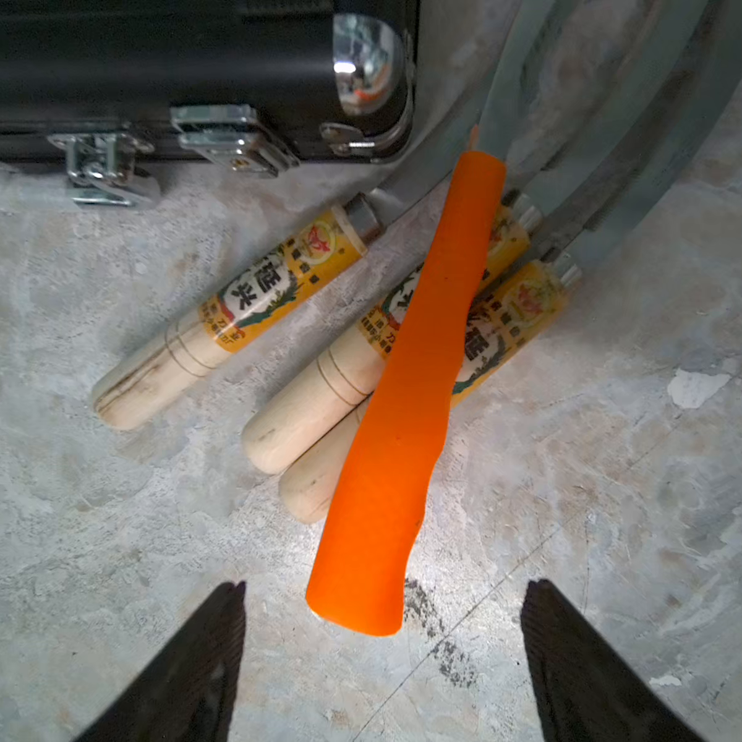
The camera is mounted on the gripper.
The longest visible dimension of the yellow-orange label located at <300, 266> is 66 millimetres.
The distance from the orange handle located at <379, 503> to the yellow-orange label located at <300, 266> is 83 millimetres.
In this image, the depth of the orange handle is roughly 132 millimetres.
